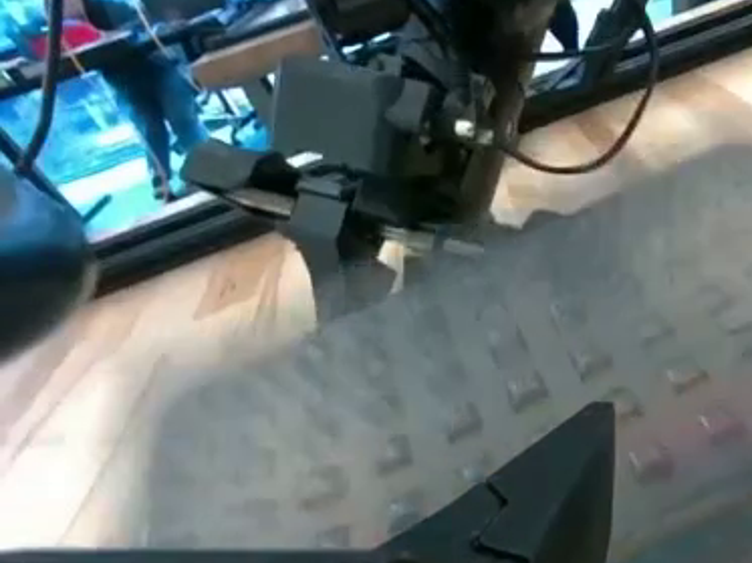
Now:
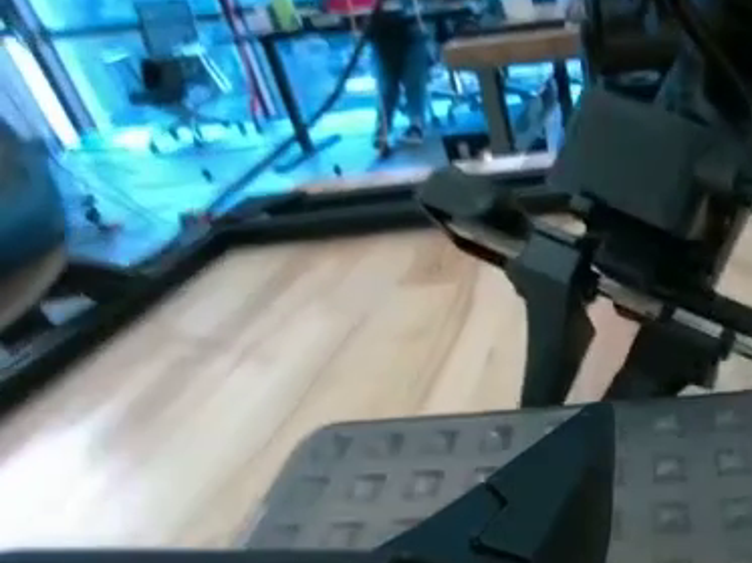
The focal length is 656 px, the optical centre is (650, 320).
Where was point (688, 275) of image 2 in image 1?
[446, 208]
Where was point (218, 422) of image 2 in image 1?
[10, 519]
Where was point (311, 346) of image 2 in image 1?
[106, 408]
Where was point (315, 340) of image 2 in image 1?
[109, 400]
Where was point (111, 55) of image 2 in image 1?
out of view
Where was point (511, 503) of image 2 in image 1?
on the gripper
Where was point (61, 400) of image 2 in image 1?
out of view
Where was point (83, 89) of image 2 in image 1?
out of view
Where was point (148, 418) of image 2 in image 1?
out of view
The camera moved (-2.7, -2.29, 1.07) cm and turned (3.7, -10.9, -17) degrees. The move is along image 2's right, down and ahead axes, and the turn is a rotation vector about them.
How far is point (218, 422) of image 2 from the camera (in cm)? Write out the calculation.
In image 1: (10, 519)
Lens distortion: too large to triangulate
Depth by eye ≈ 34.3 cm
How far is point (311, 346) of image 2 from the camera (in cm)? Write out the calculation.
In image 1: (106, 408)
Lens distortion: too large to triangulate
Depth by eye ≈ 40.6 cm
